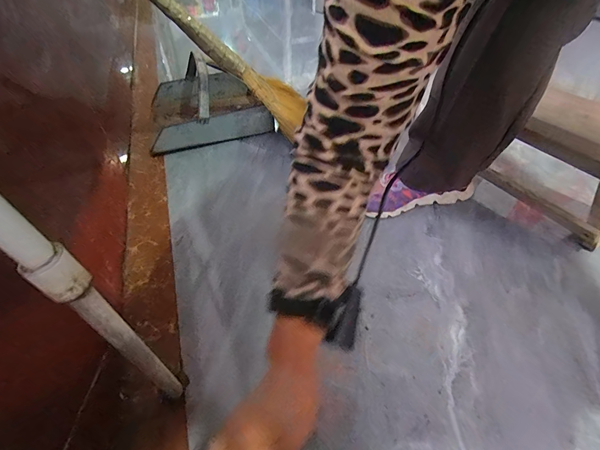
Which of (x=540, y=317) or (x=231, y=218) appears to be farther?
(x=231, y=218)

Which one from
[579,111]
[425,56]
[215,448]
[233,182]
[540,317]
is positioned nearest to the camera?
[425,56]

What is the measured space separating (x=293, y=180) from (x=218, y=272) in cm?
30.4

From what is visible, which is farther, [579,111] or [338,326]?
[579,111]

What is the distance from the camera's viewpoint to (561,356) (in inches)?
16.90

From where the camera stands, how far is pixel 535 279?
52.6cm

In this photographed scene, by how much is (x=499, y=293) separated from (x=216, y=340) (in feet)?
1.463

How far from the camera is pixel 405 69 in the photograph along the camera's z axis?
225 millimetres

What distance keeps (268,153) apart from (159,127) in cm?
37.1

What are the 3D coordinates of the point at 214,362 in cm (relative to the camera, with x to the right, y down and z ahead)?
(-11.9, 19.1, 44.4)

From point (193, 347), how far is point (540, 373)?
0.467 m

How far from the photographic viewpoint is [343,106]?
25.1 cm

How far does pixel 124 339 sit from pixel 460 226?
1.883 feet

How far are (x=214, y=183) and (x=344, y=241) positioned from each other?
50.1 centimetres

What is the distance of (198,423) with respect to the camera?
386 mm

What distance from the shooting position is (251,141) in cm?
84.2

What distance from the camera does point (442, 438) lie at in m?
0.374

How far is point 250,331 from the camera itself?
0.474 metres

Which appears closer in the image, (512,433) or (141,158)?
(512,433)

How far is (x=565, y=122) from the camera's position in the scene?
524 millimetres

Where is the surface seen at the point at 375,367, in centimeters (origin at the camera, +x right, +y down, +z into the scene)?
(10.0, 19.1, 42.7)

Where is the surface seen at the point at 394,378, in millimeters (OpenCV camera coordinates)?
(124, 202, 420)

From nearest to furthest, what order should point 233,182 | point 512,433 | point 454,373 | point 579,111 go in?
1. point 512,433
2. point 454,373
3. point 579,111
4. point 233,182
